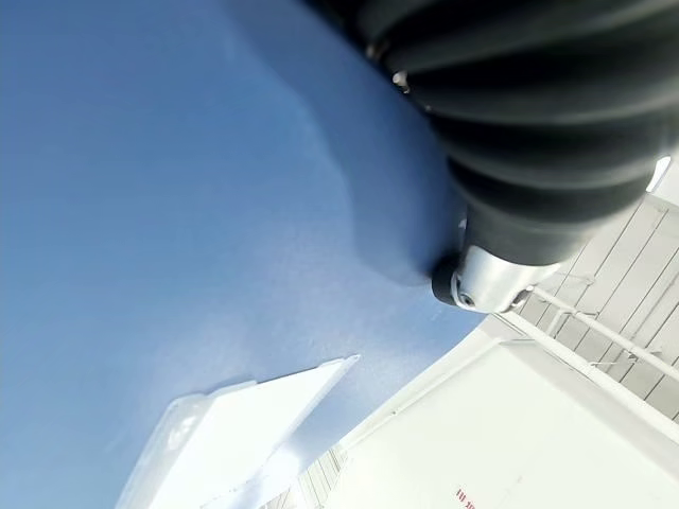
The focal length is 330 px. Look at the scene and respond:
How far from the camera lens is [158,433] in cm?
9.0

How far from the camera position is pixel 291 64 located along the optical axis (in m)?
0.063

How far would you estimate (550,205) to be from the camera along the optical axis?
6.1 cm

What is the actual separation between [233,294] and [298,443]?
0.114 m

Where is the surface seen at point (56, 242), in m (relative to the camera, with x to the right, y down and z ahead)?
(-0.044, -0.005, 0.051)

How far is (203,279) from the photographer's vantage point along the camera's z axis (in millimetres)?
67

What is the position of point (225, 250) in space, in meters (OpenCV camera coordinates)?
(-0.024, -0.005, 0.066)

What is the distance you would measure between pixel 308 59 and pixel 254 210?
32 millimetres

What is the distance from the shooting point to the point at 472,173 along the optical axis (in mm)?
71

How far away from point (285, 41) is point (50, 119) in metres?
0.041

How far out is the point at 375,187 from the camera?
0.079 metres

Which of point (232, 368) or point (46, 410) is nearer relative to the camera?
point (46, 410)

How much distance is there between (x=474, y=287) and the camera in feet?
0.319

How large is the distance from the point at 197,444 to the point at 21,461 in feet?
0.150

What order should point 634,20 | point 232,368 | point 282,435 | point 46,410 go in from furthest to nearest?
point 282,435 → point 232,368 → point 46,410 → point 634,20

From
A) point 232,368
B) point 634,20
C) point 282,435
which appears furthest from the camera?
point 282,435

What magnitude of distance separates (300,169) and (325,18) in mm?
30

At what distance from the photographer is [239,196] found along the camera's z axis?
62 mm

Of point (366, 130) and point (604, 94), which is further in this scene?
point (366, 130)

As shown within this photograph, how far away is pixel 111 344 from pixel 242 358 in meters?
0.031

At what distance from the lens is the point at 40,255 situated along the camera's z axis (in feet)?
0.165

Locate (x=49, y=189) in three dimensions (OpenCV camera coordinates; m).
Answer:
(-0.042, -0.012, 0.047)

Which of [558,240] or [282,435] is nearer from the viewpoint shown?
[558,240]
